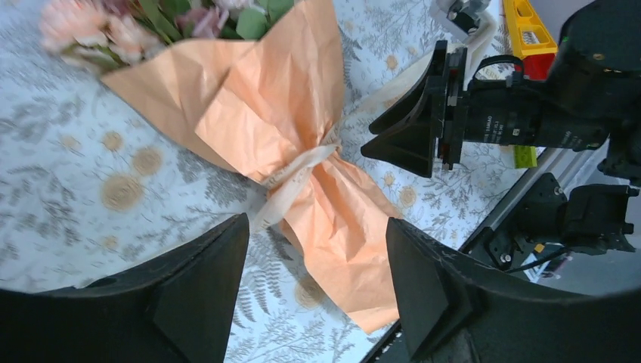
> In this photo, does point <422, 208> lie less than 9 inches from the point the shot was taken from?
No.
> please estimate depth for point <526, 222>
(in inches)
20.0 inches.
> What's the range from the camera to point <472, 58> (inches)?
10.0 inches.
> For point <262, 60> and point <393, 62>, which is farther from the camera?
Point <393, 62>.
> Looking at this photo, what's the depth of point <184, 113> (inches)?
12.6 inches.
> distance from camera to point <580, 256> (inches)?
22.2 inches.
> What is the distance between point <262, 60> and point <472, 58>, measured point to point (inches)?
7.9 inches.
